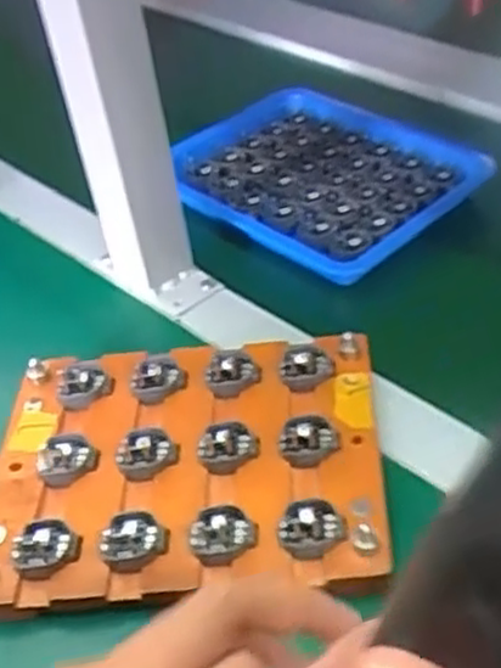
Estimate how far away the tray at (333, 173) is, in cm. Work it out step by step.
Endpoints: (172, 149), (495, 169)
True size: about 23.8 cm
Size in pixels = sqrt((495 - 172)^2 + (169 - 149)^2) = 324 px
Focal length: about 850 px
Distance from the camera = focal length * true size / size in pixels = 850 * 23.8 / 324 = 62.4 cm
